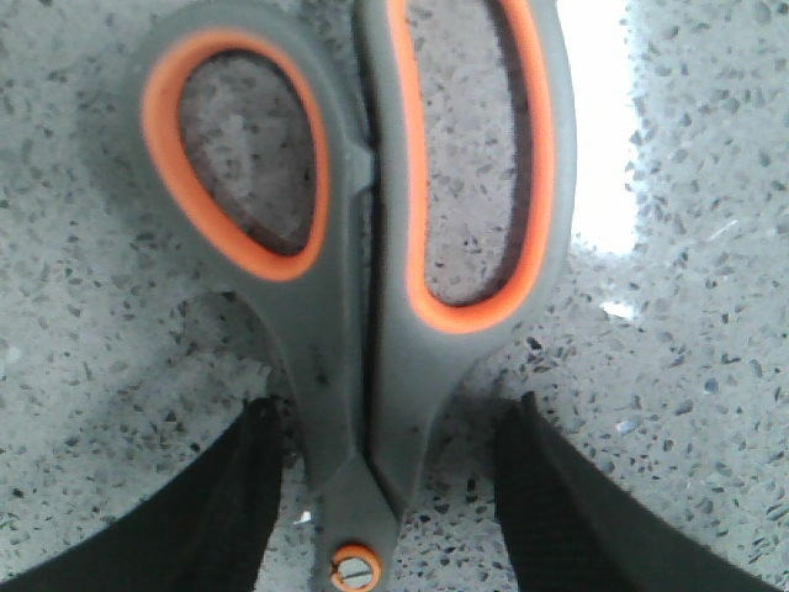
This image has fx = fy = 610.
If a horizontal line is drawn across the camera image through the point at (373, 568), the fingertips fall above it.
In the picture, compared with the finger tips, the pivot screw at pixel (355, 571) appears lower.
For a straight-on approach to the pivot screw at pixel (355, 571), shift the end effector 0.3 inches to the left and 1.2 inches down.
